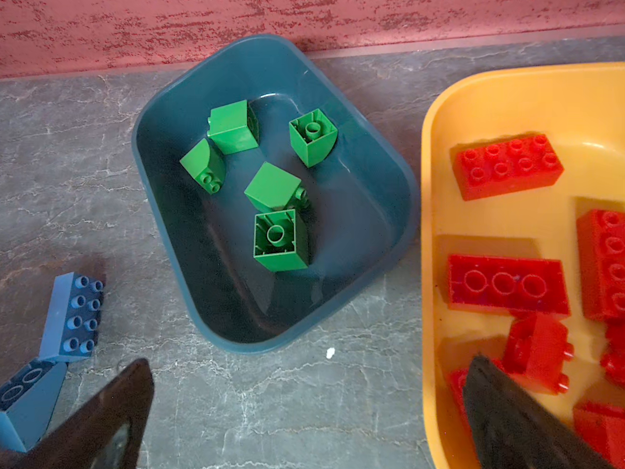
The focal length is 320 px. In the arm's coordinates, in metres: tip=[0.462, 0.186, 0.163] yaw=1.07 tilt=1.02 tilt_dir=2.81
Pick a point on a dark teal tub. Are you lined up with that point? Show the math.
Dark teal tub: pixel (366, 225)
Going straight down, the gripper lands at: (358, 387)
Offset right in the image ≈ 0.018 m
Offset up in the image ≈ 0.107 m
Image right, in the arm's axes = (cos(yaw), sin(yaw)) = (cos(1.07), sin(1.07)) = (0.480, 0.877)
Image up, in the arm's axes = (-sin(yaw), cos(yaw)) = (-0.877, 0.480)
Move = offset right × image right + offset up × image up = 0.018 × (0.480, 0.877) + 0.107 × (-0.877, 0.480) = (-0.085, 0.067) m
New position = tip + move = (0.462, 0.186) + (-0.085, 0.067) = (0.377, 0.253) m
Distance to move = √((-0.085)² + 0.067²) = 0.108 m
Lined up (within 0.02 m)? 0.108 ≥ 0.02, so no
